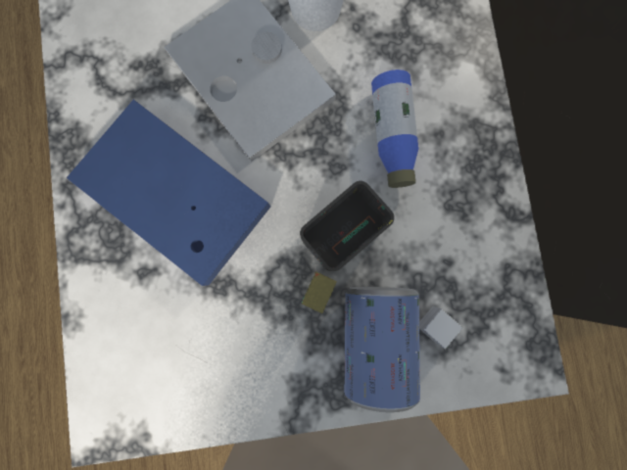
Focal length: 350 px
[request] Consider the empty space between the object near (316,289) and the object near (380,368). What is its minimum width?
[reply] 15 millimeters
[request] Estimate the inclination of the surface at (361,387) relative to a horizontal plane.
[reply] 42°
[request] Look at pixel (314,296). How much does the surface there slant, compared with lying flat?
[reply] 0°
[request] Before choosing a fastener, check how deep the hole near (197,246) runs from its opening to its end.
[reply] 10 millimeters
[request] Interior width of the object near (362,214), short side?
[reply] 51 millimeters
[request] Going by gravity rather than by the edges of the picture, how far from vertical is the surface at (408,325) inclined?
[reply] 58°
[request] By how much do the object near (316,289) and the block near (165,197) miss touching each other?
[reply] 86 millimeters
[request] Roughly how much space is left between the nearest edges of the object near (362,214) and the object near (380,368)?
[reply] 22 millimeters
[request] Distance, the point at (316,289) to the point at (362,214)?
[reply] 122 millimeters
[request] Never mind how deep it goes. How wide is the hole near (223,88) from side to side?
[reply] 32 millimeters
